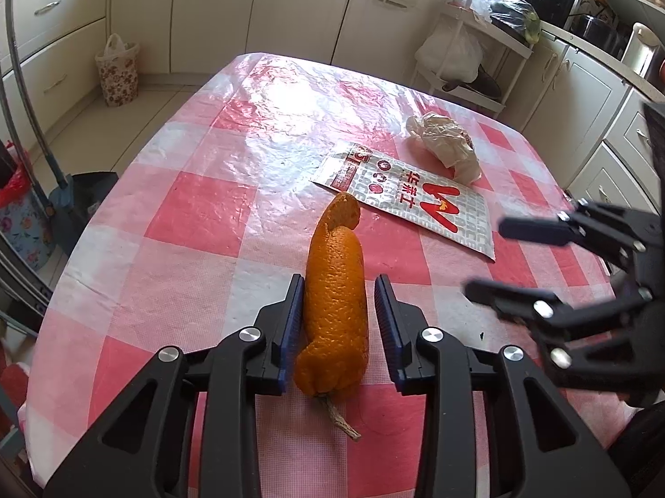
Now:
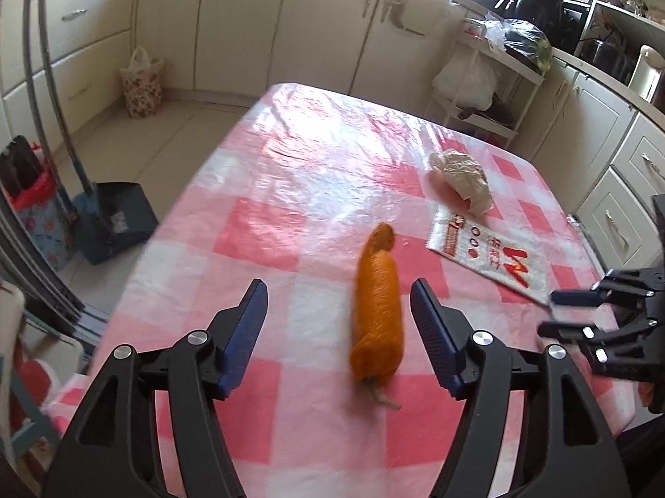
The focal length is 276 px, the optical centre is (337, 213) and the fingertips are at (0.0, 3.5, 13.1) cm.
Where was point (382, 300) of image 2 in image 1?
[338, 293]
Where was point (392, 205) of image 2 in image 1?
[362, 174]
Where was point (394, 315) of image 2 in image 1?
[353, 311]
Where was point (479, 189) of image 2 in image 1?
[464, 155]
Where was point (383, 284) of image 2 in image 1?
[340, 271]
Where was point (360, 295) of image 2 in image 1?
[310, 286]
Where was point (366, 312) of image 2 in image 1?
[316, 308]
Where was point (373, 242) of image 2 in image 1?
[329, 216]
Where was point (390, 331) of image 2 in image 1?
[347, 334]
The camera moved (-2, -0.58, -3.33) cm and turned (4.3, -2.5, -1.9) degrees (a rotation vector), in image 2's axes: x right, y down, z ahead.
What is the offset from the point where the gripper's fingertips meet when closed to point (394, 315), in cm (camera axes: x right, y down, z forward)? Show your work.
In image 1: (353, 311)
Lens distortion: too large to triangulate
Depth by eye ≈ 12.9 cm
Right of the camera ≈ 2.9 cm
Down from the camera ≈ 5.1 cm
From the fingertips = (right, down, depth) − fingertips = (2.9, 5.1, 12.9) − (0.0, 3.5, 13.1) = (2.9, 1.6, -0.2) cm
Between the fingers? maybe
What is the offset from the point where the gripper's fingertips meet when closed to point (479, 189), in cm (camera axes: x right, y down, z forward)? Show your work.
In image 1: (464, 155)
Lens distortion: too large to triangulate
Depth by eye ≈ 24.8 cm
Right of the camera ≈ 14.2 cm
Down from the camera ≈ -2.5 cm
From the fingertips = (right, down, depth) − fingertips = (14.2, -2.5, 24.8) − (0.0, 3.5, 13.1) = (14.2, -6.0, 11.7) cm
Between the fingers? no
